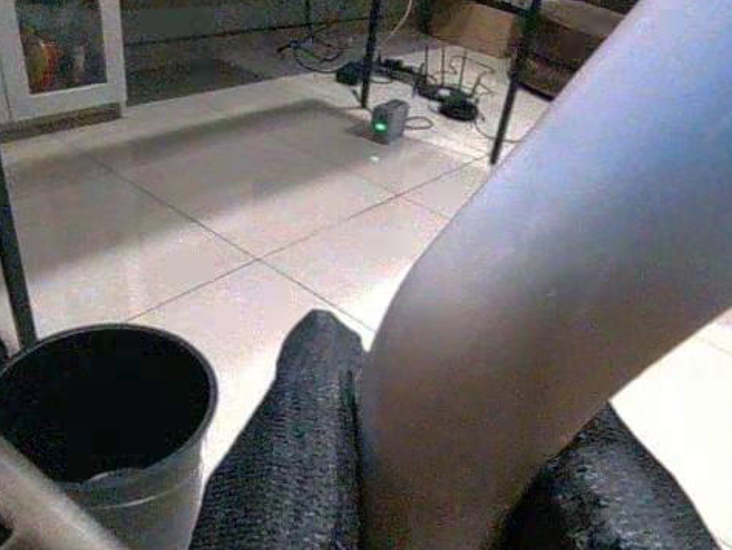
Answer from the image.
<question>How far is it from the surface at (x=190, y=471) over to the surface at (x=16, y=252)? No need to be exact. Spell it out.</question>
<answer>forty-four centimetres</answer>
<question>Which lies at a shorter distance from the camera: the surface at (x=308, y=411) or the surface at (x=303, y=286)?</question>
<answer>the surface at (x=308, y=411)</answer>
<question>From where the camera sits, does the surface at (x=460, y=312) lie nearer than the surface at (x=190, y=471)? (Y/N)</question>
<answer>Y</answer>
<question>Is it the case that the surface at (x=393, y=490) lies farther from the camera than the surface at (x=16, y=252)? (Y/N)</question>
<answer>N</answer>
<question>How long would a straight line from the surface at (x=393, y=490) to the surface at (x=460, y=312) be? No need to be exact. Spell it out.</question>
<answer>two centimetres</answer>
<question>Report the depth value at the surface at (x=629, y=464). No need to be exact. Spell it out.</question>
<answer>six centimetres</answer>
